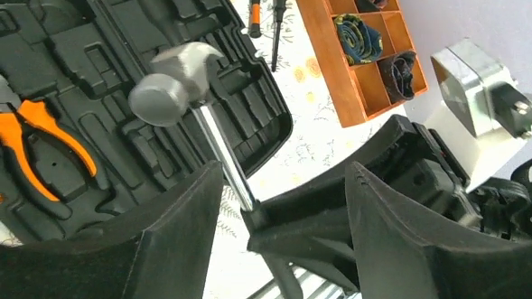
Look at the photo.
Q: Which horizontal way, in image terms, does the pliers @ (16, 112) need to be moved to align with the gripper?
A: right
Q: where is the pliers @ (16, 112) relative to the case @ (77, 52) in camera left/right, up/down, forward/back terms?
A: 2.7 cm to the left, 5.3 cm down and 3.3 cm back
